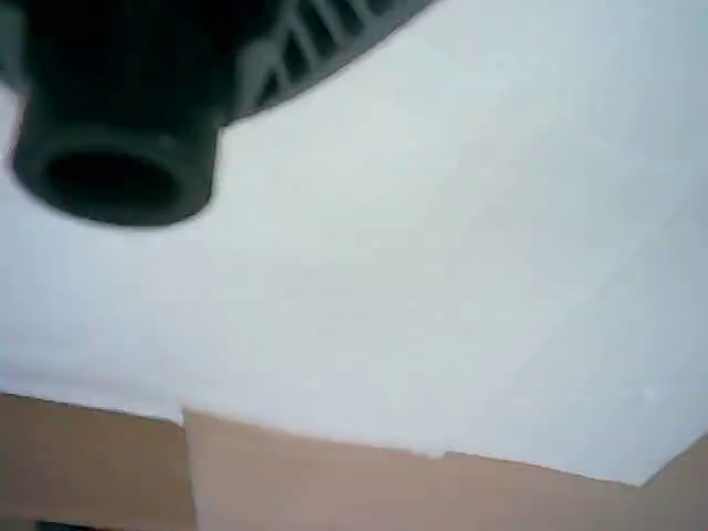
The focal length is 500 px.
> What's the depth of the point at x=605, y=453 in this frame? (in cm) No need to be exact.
20 centimetres
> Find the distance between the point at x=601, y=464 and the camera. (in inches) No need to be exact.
8 inches
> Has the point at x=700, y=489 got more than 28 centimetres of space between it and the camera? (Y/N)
N
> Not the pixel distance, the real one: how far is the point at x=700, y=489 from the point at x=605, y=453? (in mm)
36 millimetres
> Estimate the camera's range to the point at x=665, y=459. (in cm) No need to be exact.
20 centimetres
